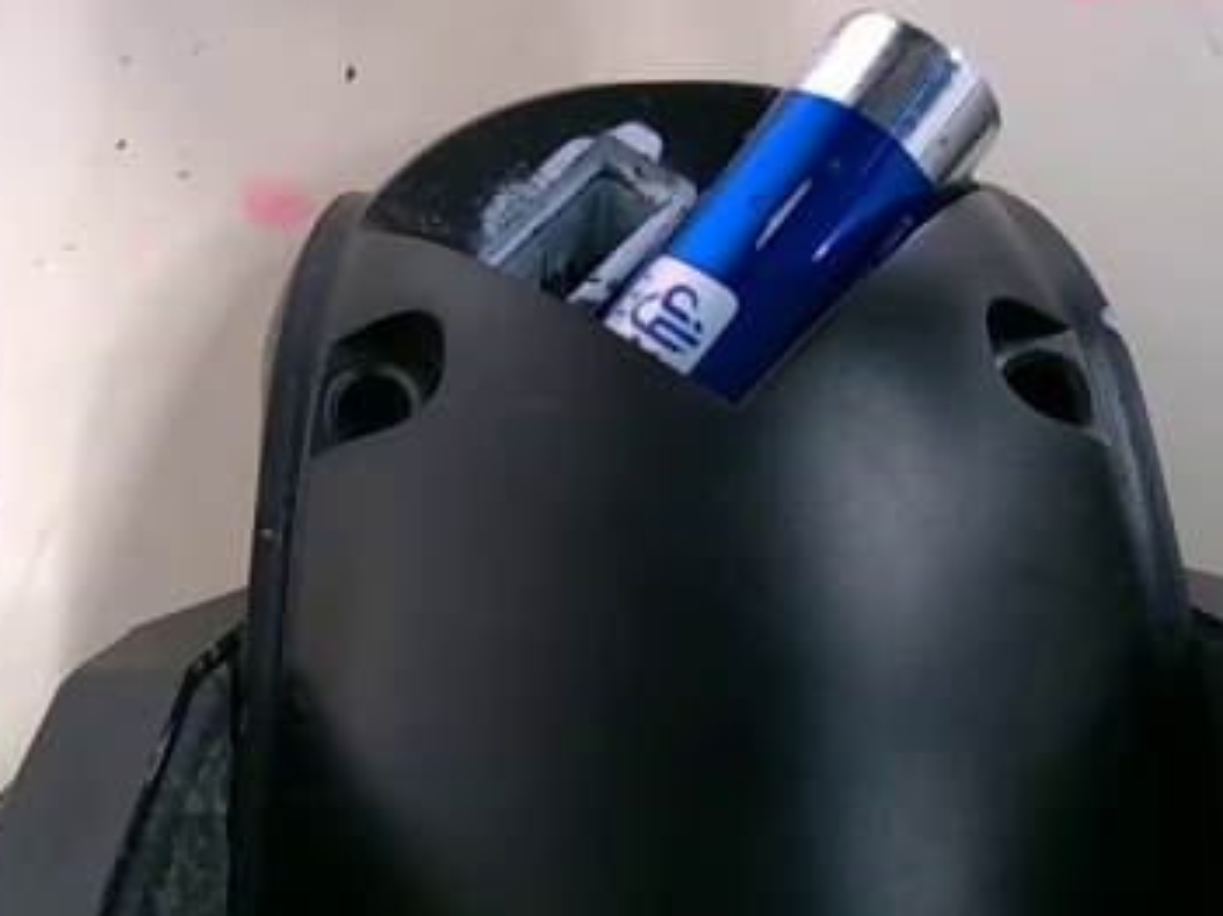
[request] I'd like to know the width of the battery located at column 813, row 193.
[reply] approximately 1.2 centimeters
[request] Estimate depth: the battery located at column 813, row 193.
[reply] approximately 9.0 centimeters
